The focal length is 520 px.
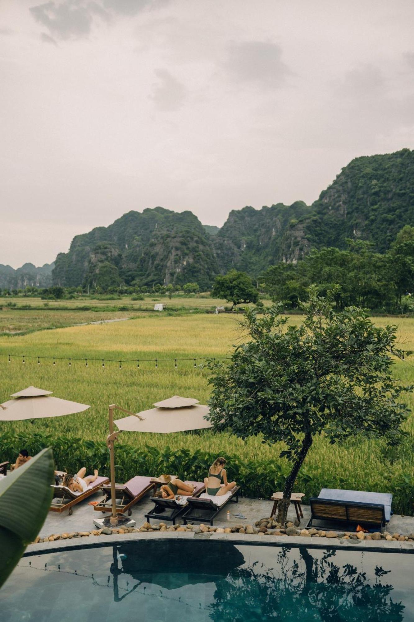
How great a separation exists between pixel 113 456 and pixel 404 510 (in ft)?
17.4

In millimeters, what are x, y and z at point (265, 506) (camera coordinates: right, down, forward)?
(1094, 3657, 9664)

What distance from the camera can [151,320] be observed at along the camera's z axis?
60.9m

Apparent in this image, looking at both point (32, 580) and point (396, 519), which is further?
point (396, 519)

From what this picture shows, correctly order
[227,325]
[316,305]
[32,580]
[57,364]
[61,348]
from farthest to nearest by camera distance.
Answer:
1. [227,325]
2. [61,348]
3. [57,364]
4. [316,305]
5. [32,580]

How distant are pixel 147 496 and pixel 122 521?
1350mm

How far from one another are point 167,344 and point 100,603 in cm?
3018

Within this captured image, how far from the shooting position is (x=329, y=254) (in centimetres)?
7506

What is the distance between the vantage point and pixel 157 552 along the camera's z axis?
7984mm

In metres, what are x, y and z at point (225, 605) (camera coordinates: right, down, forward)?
(0.24, 3.82, 6.71)

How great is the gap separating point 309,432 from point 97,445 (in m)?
5.25

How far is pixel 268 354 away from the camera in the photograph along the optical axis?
8695mm

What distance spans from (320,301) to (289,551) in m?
3.97

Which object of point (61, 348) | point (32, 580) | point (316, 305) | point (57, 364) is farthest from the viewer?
point (61, 348)

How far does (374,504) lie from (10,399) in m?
15.0

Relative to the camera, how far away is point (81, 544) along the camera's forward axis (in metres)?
8.08

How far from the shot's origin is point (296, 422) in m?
8.52

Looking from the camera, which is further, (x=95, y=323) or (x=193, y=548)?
(x=95, y=323)

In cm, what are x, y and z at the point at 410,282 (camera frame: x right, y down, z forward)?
(2560, -358, 6500)

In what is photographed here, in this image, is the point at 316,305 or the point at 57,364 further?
the point at 57,364

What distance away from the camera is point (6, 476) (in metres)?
1.30

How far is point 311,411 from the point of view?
8.29 metres

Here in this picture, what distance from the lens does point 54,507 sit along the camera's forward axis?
372 inches
